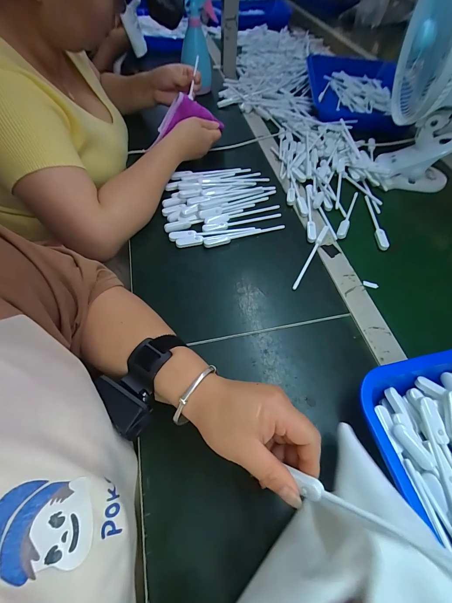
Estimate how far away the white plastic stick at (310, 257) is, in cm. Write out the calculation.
Edges: (327, 225), (292, 289)
Physical size ≈ 11.4 cm
Size in the image = √((327 − 292)² + (289 − 225)²) = 73 px
Focal length ≈ 280 px
Distance = focal length × physical size ÷ size in the image = 280 × 11.4 ÷ 73 = 43.7 cm
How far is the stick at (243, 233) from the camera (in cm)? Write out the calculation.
Edges: (203, 244), (283, 225)
Physical size ≈ 13.6 cm
Size in the image = √((283 − 203)² + (244 − 225)²) = 82 px
Distance = focal length × physical size ÷ size in the image = 280 × 13.6 ÷ 82 = 46.4 cm
